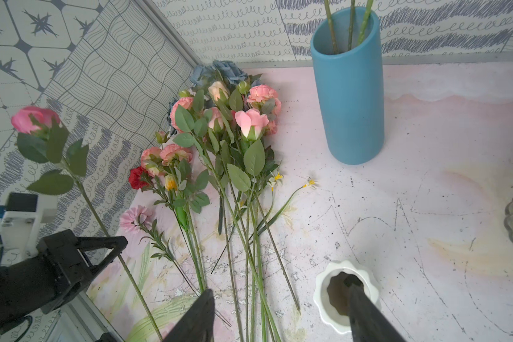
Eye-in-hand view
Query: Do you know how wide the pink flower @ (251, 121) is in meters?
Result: 0.055 m.
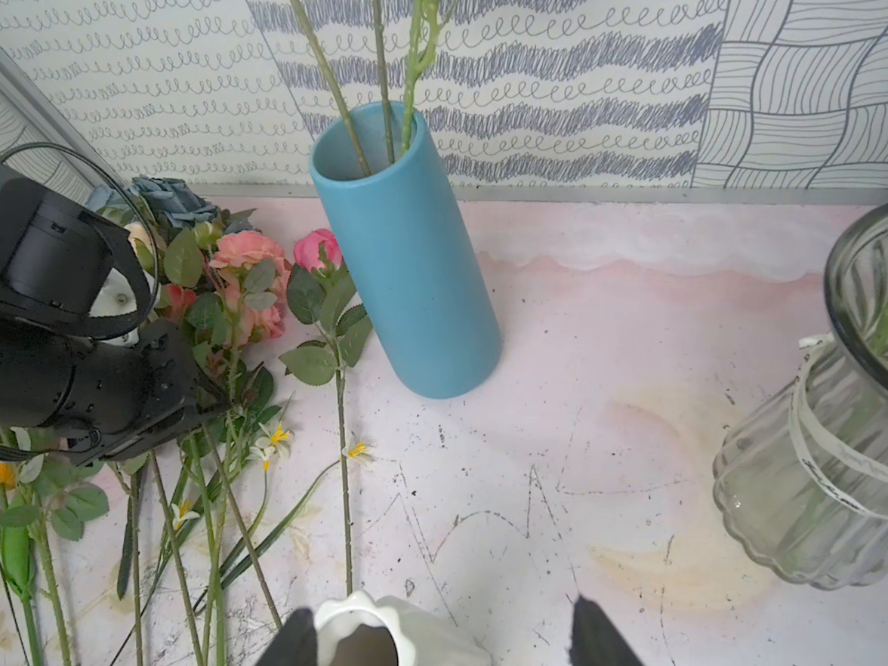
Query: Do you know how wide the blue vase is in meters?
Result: 0.078 m.
